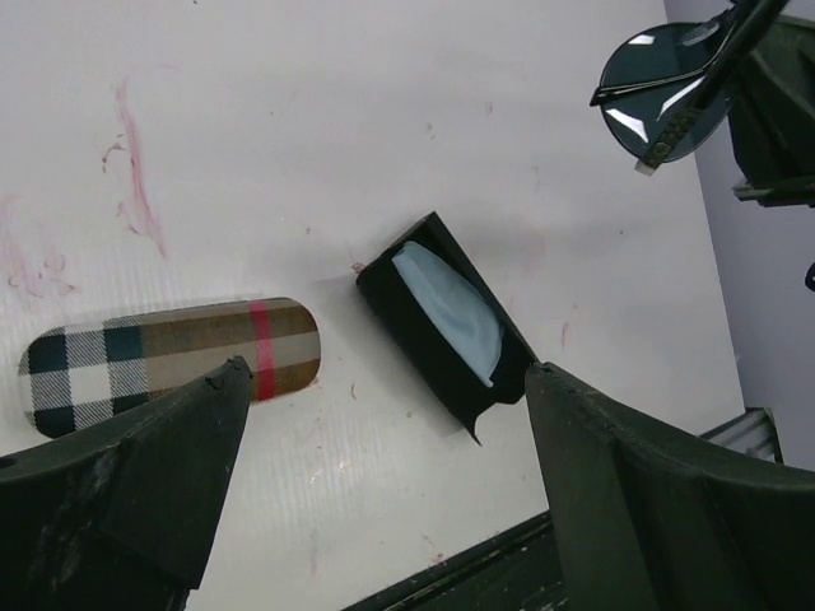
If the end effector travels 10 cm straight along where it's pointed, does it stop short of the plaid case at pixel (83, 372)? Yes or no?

no

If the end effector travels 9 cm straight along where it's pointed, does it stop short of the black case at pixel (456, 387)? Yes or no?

yes

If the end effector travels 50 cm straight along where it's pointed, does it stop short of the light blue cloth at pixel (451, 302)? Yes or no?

no

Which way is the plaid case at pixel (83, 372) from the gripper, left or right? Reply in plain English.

Confirmed: left.

